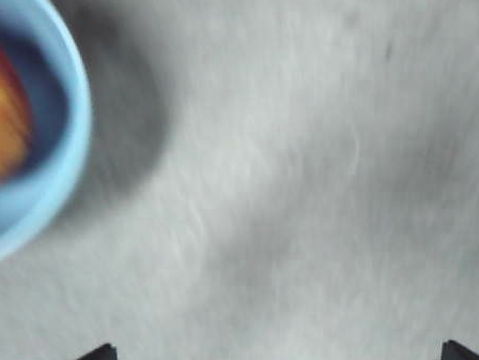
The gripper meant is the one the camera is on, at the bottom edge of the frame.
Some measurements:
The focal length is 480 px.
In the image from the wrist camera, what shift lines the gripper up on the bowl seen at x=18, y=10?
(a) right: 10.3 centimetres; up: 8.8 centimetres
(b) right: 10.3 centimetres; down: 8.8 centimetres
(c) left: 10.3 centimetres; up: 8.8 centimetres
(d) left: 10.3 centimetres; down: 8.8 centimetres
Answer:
c
